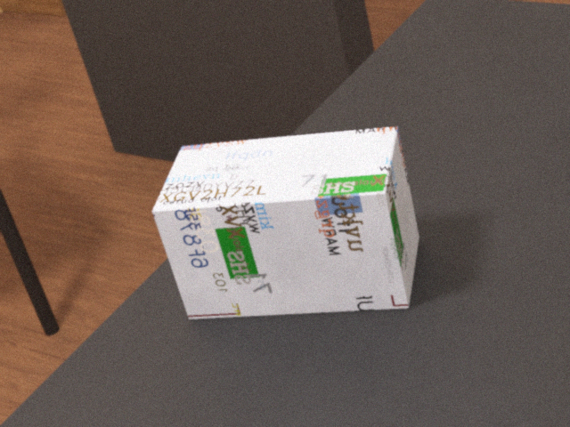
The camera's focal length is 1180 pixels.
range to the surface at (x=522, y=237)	26 in.
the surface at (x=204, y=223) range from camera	24 in.
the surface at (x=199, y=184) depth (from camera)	25 in.
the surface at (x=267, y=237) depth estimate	24 in.
